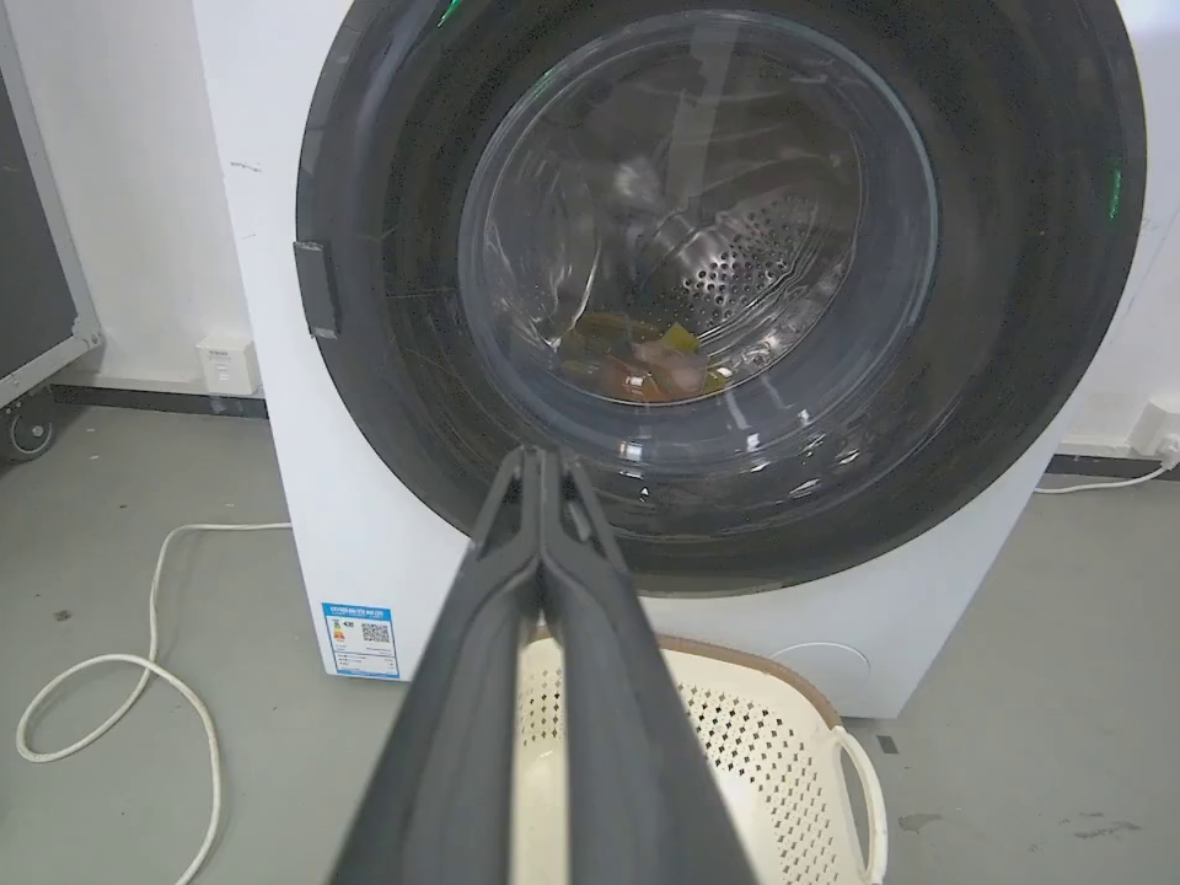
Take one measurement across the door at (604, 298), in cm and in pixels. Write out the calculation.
Physical size ≈ 48.6 cm
Edges: (302, 298), (1119, 298)
Apparent size = 1119 - 302 = 817 px
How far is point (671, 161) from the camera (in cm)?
39.2
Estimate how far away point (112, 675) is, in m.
0.665
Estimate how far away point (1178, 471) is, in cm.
105.3
